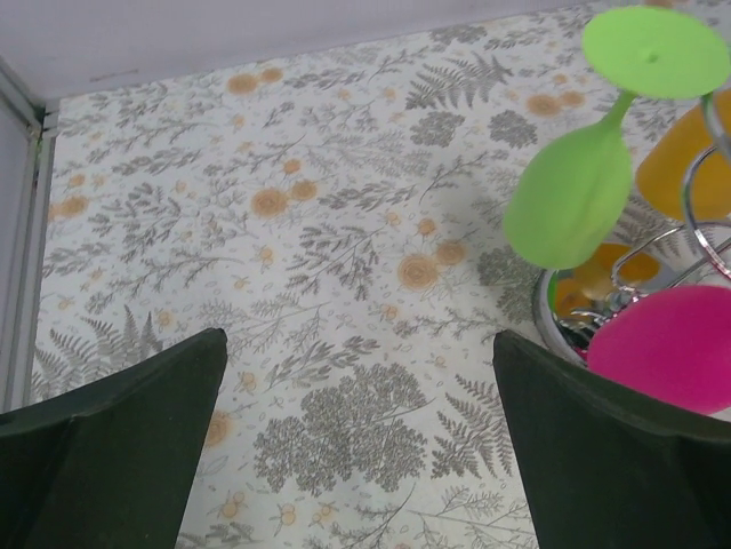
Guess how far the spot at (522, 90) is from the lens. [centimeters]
56.7 cm.

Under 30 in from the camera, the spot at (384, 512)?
Yes.

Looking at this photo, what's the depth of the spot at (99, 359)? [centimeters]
41.6 cm.

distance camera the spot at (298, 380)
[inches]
15.8 in.

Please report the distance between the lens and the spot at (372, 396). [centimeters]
39.4 cm.

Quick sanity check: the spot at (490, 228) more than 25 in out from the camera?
No.

